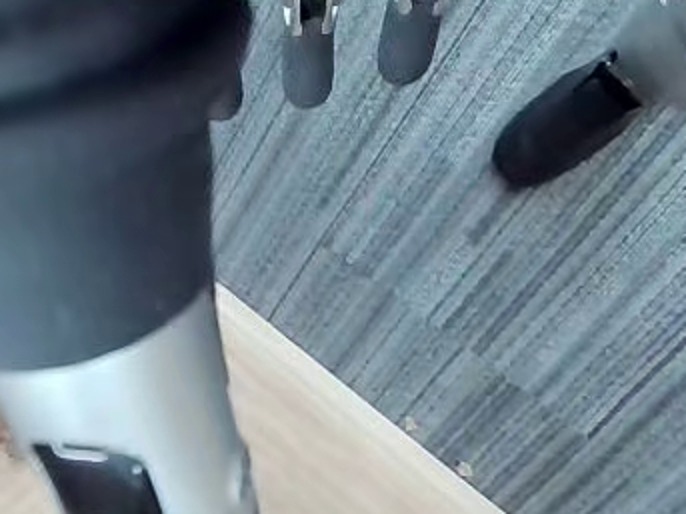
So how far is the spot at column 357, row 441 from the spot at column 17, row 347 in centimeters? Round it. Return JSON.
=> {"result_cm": 60}
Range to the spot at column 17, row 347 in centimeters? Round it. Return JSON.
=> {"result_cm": 6}
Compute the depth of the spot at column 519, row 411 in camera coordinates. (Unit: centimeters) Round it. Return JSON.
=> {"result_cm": 66}
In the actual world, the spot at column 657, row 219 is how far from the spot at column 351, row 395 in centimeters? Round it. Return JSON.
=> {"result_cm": 33}
